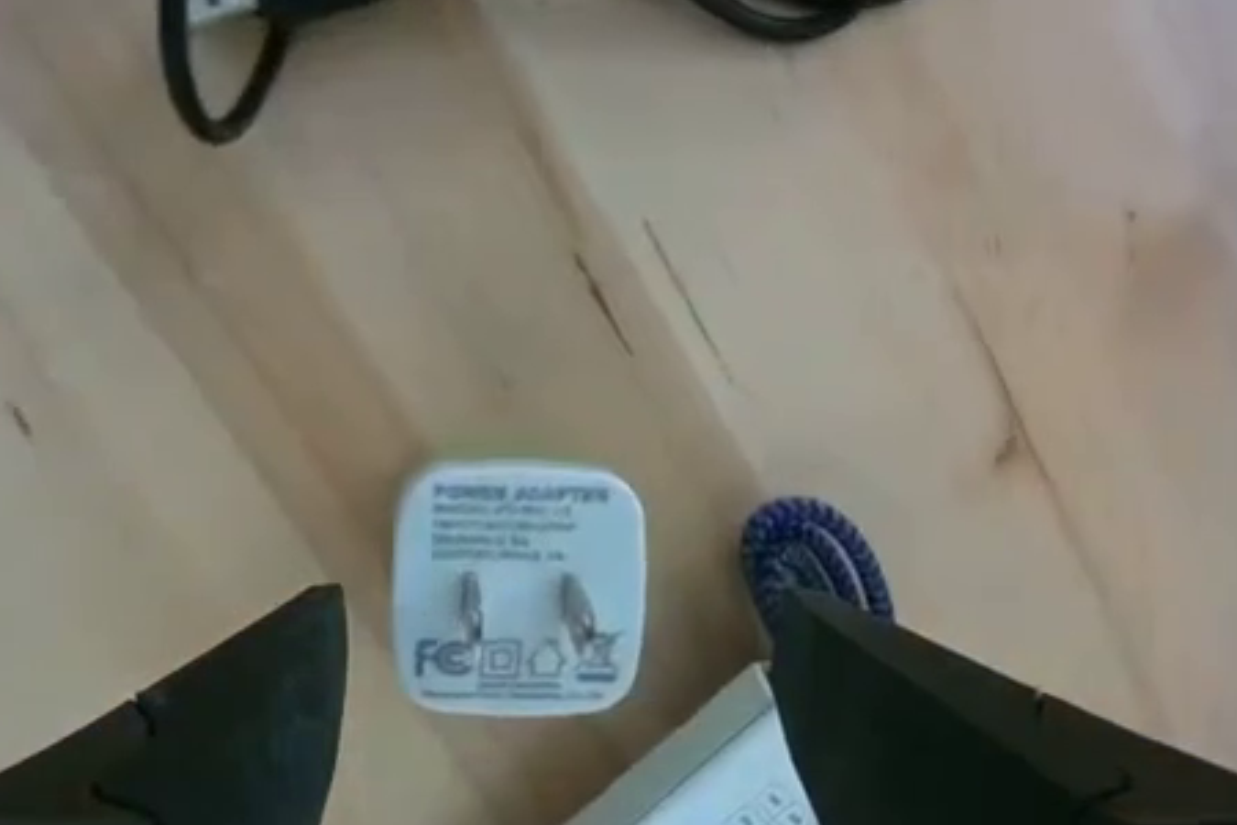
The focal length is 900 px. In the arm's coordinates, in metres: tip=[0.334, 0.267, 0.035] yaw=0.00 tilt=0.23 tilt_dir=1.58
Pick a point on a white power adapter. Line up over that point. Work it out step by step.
White power adapter: pixel (520, 587)
Spot straight below the gripper: (563, 579)
Offset right in the picture ≈ -0.007 m
Offset up in the picture ≈ -0.001 m
Picture right, in the arm's axes = (cos(yaw), sin(yaw)) = (cos(0.00), sin(0.00)) = (1.000, 0.000)
Picture up, in the arm's axes = (-sin(yaw), cos(yaw)) = (0.000, 1.000)
Move = offset right × picture right + offset up × picture up = -0.007 × (1.000, 0.000) + (-0.001) × (0.000, 1.000) = (-0.007, -0.001) m
New position = tip + move = (0.334, 0.267) + (-0.007, -0.001) = (0.327, 0.266) m
Distance to move = √((-0.007)² + (-0.001)²) = 0.007 m
Lined up to begin with (within 0.02 m)? 0.007 < 0.02, so yes
